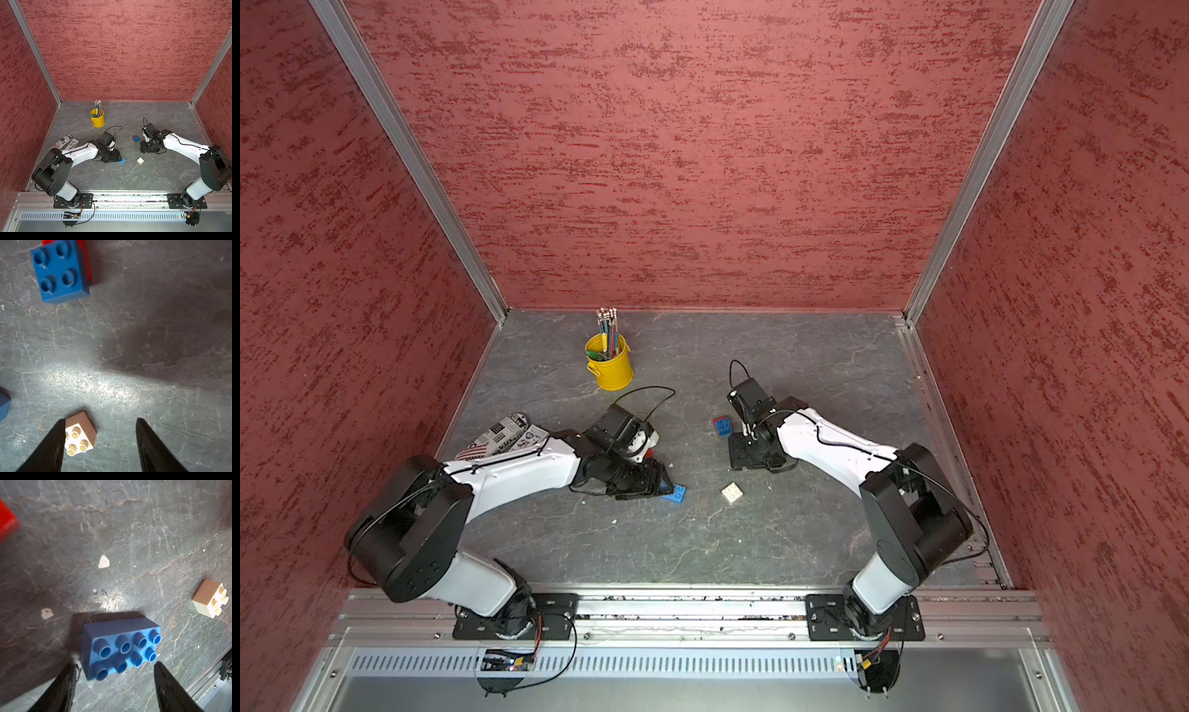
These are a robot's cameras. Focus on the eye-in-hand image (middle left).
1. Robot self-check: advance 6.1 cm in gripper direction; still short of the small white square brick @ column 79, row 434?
no
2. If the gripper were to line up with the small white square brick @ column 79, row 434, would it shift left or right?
left
